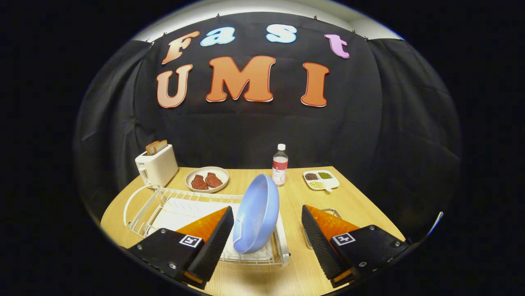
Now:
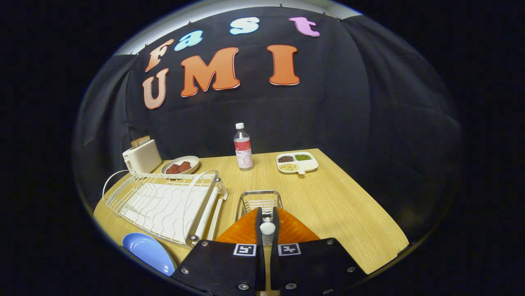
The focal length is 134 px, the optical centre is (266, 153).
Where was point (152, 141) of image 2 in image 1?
[170, 147]
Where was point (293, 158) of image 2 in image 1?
[317, 176]
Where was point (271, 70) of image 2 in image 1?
[304, 89]
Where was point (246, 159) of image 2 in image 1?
[282, 177]
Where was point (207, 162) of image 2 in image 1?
[234, 175]
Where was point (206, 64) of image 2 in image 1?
[240, 69]
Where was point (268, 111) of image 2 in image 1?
[295, 129]
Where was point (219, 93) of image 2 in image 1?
[249, 104]
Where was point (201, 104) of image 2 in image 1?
[227, 112]
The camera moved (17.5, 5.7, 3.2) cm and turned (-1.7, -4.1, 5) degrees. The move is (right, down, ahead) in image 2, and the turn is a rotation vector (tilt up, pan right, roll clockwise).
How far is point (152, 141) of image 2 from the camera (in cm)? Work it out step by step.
Match in image 1: (170, 147)
Lens distortion: too large to triangulate
Estimated depth: about 50.5 cm
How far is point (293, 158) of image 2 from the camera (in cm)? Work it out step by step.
Match in image 1: (317, 176)
Lens distortion: too large to triangulate
Estimated depth: about 51.4 cm
